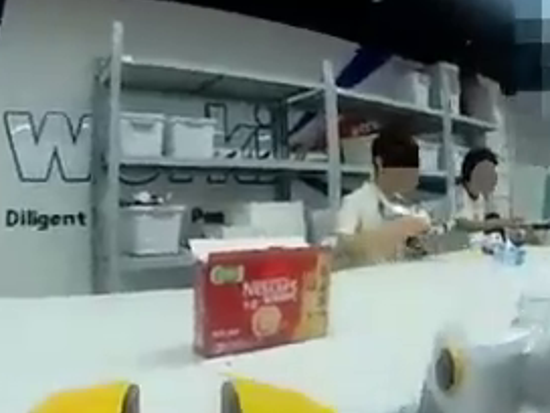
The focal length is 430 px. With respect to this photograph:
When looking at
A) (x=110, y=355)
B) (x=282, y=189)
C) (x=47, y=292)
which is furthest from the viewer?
(x=282, y=189)

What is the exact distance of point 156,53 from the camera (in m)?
2.83

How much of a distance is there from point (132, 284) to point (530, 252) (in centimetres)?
223.7

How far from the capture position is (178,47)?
9.599 ft

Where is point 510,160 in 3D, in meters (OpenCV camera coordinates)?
(2.908, -0.502, 4.625)

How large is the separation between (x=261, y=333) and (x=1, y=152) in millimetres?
2309

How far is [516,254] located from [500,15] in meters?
2.94

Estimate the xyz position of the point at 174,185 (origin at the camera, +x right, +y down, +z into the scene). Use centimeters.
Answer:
(-68.8, -14.6, 288.7)

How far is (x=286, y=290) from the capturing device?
0.70 metres

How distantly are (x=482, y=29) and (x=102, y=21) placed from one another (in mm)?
3444

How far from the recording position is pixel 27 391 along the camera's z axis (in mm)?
449

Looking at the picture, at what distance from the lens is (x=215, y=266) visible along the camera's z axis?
0.63 metres

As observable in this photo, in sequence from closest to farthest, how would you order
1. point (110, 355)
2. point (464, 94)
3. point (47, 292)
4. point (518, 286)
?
point (110, 355), point (518, 286), point (47, 292), point (464, 94)

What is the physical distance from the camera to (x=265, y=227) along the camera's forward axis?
268.5cm

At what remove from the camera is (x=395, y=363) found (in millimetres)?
607

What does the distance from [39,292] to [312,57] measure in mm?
2907

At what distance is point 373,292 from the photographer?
1100mm

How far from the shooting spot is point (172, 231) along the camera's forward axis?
229.9cm

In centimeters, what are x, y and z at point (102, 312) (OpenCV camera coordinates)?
(-38.5, 24.6, 89.3)

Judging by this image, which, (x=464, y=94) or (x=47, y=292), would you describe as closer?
(x=47, y=292)

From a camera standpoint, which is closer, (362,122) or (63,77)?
(63,77)

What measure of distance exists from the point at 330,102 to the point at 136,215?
4.907ft

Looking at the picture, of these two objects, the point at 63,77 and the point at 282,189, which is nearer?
the point at 63,77
